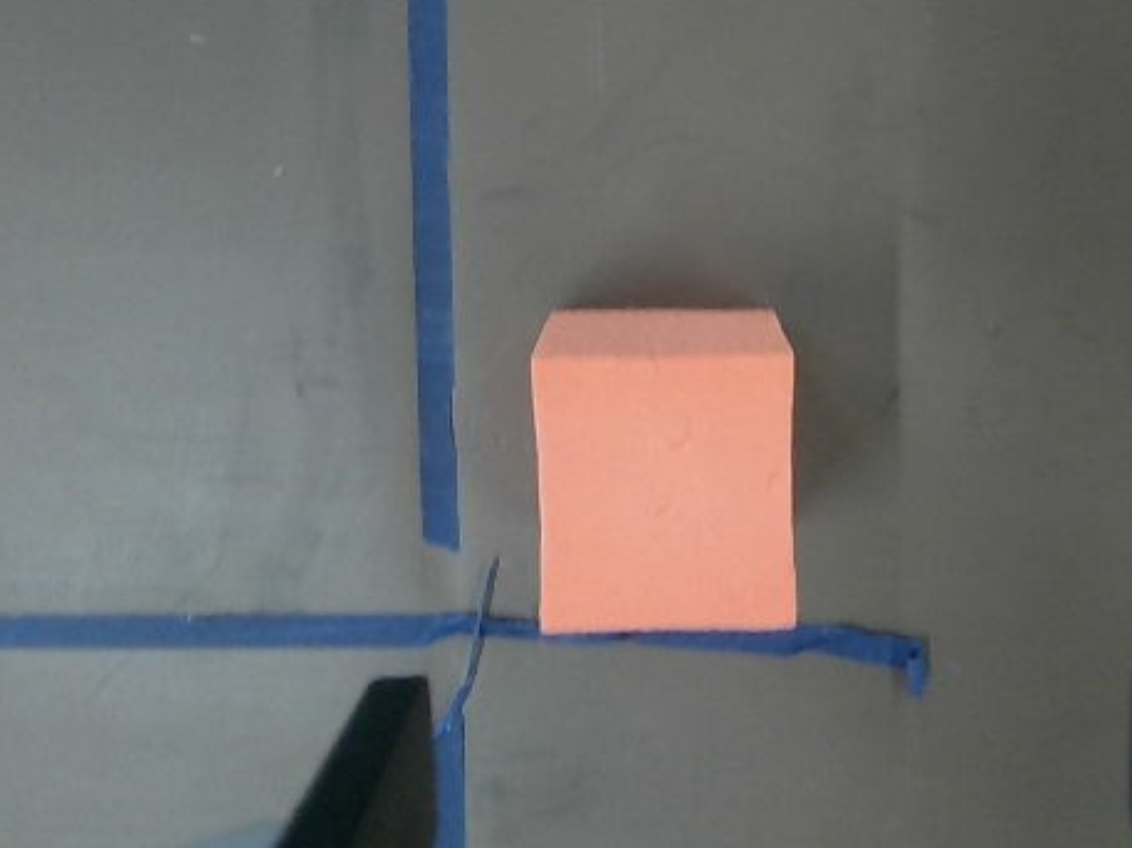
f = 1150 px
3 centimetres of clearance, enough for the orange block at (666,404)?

nope

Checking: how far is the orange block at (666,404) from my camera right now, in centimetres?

24.8 centimetres

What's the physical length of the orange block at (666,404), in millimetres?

79 millimetres

